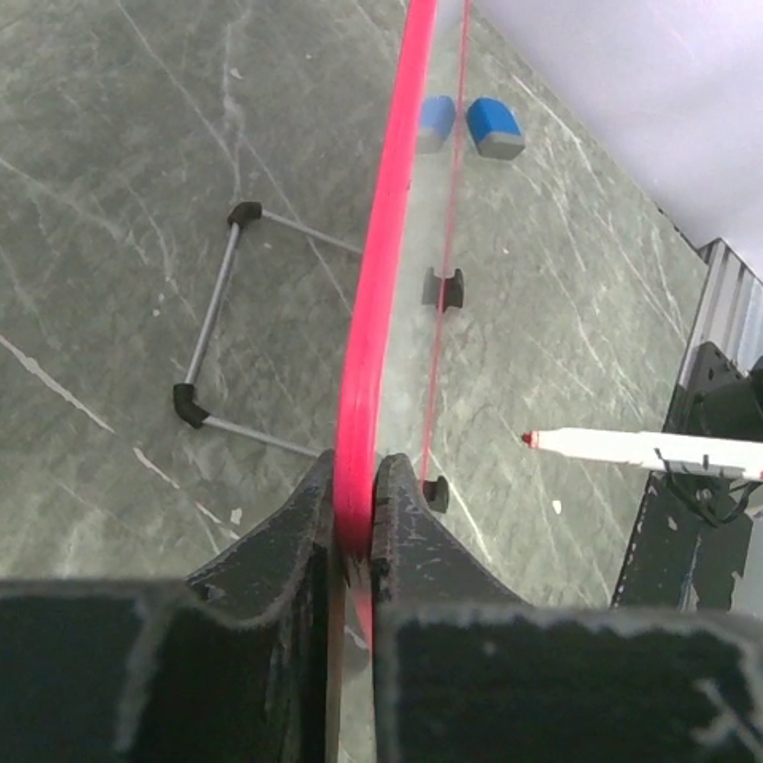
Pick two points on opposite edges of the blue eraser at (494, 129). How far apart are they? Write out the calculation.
Real size ≈ 5.8 cm
Edges: (482, 97), (505, 158)
Size in pixels = √((505 − 482)² + (158 − 97)²) = 65 px
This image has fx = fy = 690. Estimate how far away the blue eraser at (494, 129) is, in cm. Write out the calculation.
Distance = focal length × real size / size in pixels = 690 × 5.8 / 65 = 61.6 cm
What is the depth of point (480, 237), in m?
0.567
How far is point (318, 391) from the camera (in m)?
0.424
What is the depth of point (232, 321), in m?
0.407
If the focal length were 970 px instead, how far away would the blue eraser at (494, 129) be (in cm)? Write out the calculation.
Distance = focal length × real size / size in pixels = 970 × 5.8 / 65 = 86.6 cm
